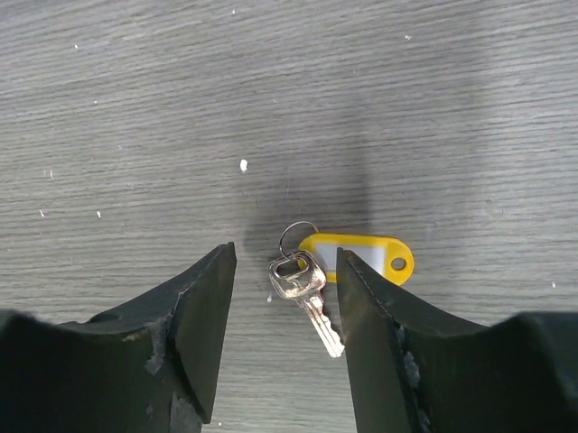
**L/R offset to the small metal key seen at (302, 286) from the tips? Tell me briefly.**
0.008 meters right, approximately.

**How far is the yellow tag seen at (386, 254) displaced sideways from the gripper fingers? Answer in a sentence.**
I'd say 0.042 meters right.

